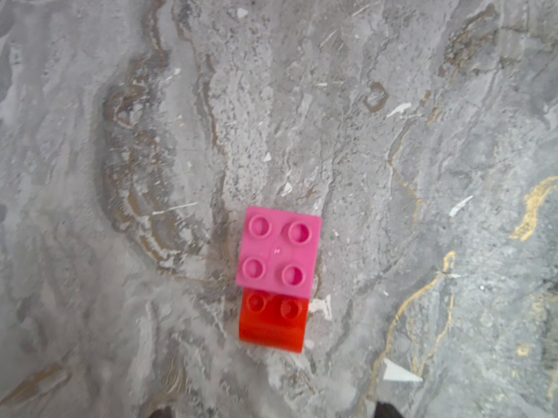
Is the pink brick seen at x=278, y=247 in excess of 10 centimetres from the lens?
yes

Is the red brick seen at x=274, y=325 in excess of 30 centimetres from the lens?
no

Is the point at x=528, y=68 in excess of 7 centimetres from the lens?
yes

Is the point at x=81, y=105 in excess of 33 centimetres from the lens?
no

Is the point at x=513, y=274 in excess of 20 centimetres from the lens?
no

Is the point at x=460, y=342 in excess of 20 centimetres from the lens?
no

